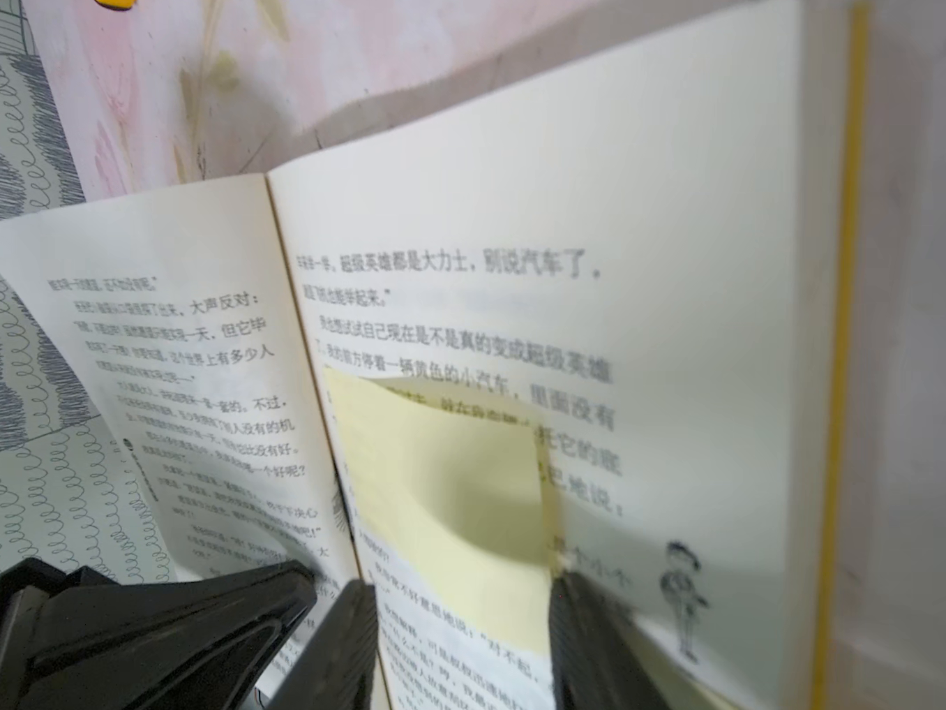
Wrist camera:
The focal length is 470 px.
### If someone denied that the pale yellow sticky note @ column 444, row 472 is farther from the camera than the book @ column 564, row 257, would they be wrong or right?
Wrong

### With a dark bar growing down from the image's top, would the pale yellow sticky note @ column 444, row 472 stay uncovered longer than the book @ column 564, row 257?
Yes

